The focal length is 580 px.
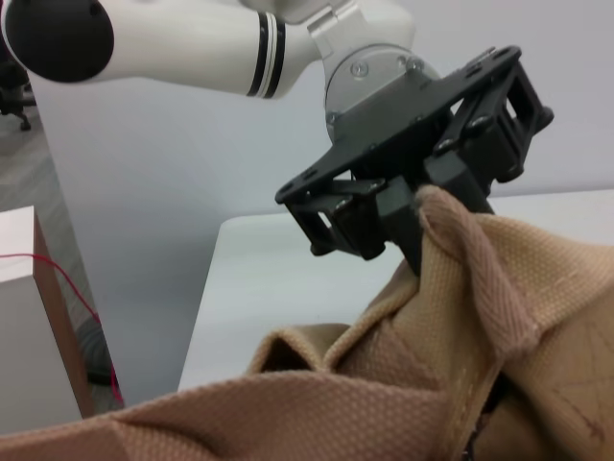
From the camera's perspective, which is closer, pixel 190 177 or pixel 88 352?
pixel 190 177

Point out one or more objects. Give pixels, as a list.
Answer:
- bag (383, 384)

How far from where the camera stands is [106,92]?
745 millimetres

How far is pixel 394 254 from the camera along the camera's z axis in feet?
2.33

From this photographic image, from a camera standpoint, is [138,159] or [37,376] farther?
[37,376]

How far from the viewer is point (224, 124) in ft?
2.53

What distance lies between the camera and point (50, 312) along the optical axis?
49.14 inches

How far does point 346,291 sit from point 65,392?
912mm

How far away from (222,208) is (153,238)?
110mm

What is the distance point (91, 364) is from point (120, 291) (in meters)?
0.91

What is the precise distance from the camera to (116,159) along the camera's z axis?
785 mm

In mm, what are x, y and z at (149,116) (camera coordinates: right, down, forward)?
(-214, -150, 761)

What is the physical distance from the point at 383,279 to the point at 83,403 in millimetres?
1029

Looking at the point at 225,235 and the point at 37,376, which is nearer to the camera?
the point at 225,235

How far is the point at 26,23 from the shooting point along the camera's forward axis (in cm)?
37.9

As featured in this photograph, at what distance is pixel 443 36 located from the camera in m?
0.74

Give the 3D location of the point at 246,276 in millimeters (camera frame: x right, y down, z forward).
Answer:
(-80, 52, 685)

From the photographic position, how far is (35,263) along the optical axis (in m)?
1.23
